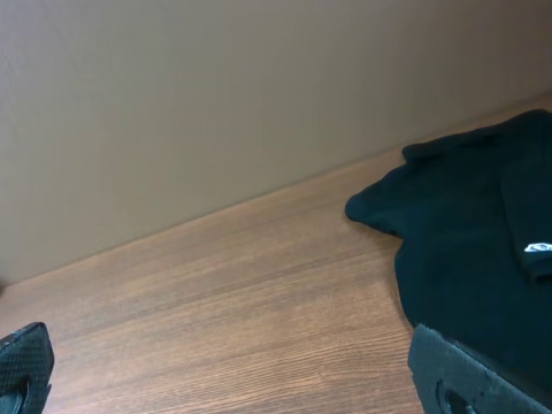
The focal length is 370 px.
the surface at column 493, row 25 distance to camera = 531 millimetres
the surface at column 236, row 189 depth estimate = 627 millimetres
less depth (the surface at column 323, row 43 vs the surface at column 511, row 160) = the surface at column 511, row 160
